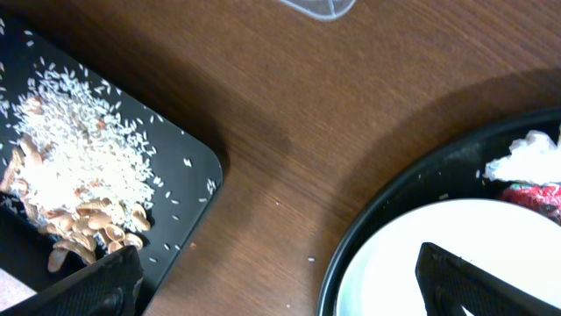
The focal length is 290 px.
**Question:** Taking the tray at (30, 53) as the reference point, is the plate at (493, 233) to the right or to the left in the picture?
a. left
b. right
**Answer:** b.

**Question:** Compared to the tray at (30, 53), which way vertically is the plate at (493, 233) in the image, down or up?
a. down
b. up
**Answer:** a.

